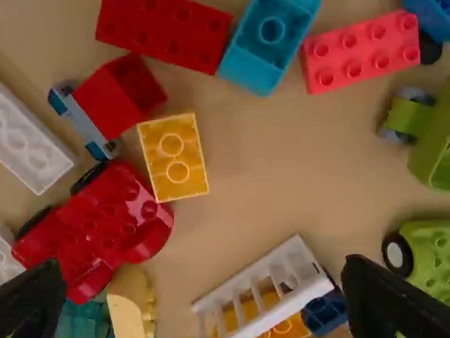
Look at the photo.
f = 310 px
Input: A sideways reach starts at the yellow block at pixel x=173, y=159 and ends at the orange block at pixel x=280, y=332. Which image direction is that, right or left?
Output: Right.
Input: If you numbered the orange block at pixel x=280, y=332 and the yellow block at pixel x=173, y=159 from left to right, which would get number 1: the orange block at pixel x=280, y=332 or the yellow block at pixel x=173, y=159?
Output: The yellow block.
